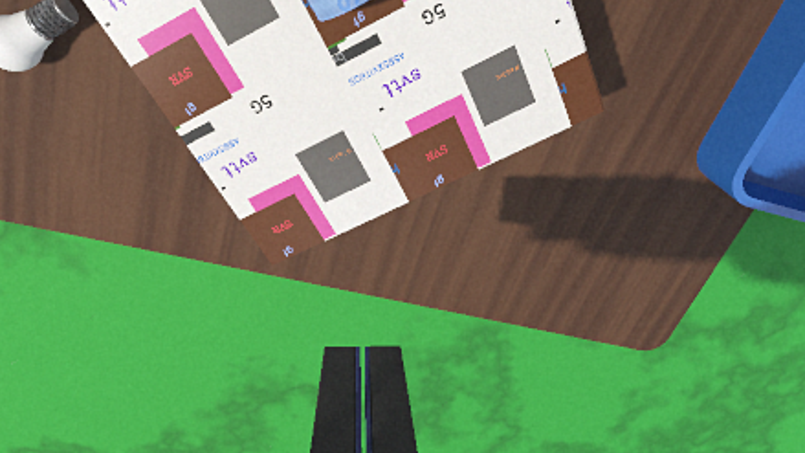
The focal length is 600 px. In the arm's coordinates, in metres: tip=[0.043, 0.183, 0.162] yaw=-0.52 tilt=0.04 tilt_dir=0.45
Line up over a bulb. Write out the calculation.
Bulb: pixel (26, 33)
Where the gripper would land: (354, 192)
Error right in the image ~ -0.110 m
Error up in the image ~ 0.071 m
Image right, in the arm's axes = (cos(yaw), sin(yaw)) = (cos(-0.52), sin(-0.52)) = (0.868, -0.497)
Image up, in the arm's axes = (-sin(yaw), cos(yaw)) = (0.497, 0.868)
Move = error right * image right + error up * image up = -0.110 * (0.868, -0.497) + 0.071 * (0.497, 0.868) = (-0.060, 0.116) m
Target = tip + move = (0.043, 0.183) + (-0.060, 0.116) = (-0.017, 0.299) m
Length of the move = sqrt((-0.060)**2 + 0.116**2) = 0.131 m
Lined up before moving (within 0.02 m)? 0.131 >= 0.02, so no
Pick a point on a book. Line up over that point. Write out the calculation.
Book: pixel (347, 81)
Where the gripper would land: (354, 192)
Error right in the image ~ -0.001 m
Error up in the image ~ 0.057 m
Image right, in the arm's axes = (cos(yaw), sin(yaw)) = (cos(-0.52), sin(-0.52)) = (0.868, -0.497)
Image up, in the arm's axes = (-sin(yaw), cos(yaw)) = (0.497, 0.868)
Move = error right * image right + error up * image up = -0.001 * (0.868, -0.497) + 0.057 * (0.497, 0.868) = (0.027, 0.050) m
Target = tip + move = (0.043, 0.183) + (0.027, 0.050) = (0.070, 0.233) m
Length of the move = sqrt(0.027**2 + 0.050**2) = 0.057 m
Lined up before moving (within 0.02 m)? 0.057 >= 0.02, so no
